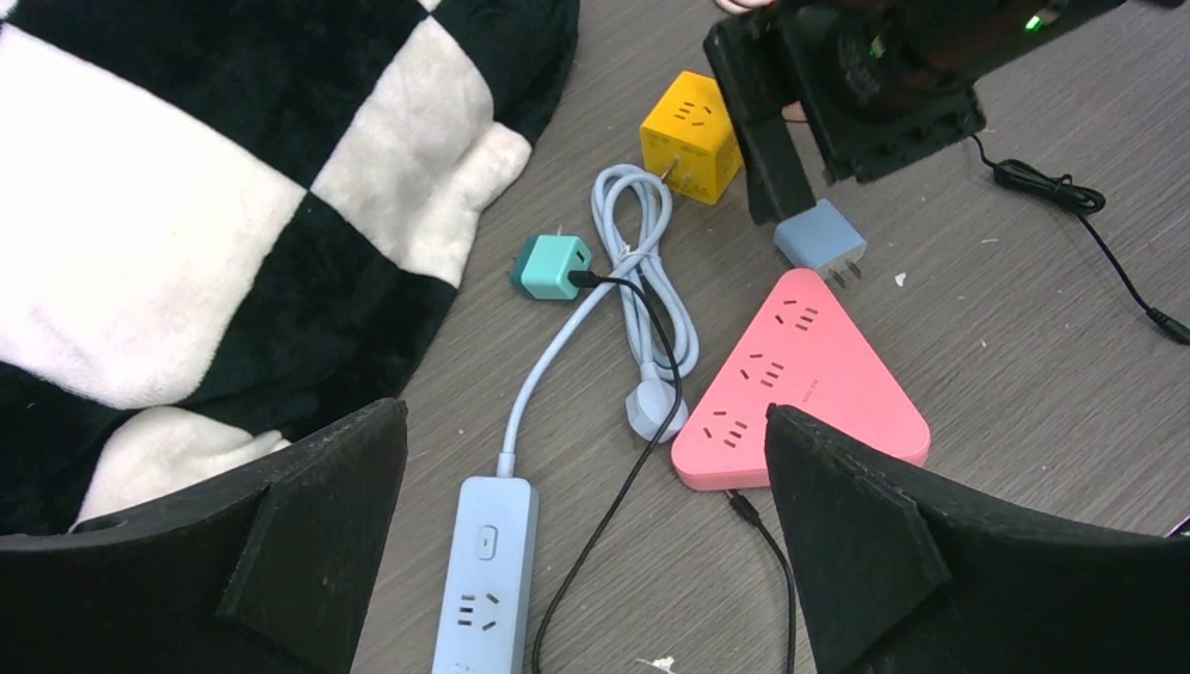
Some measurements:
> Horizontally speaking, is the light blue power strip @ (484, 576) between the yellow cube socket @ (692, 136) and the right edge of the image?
no
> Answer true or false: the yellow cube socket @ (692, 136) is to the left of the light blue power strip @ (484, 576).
false
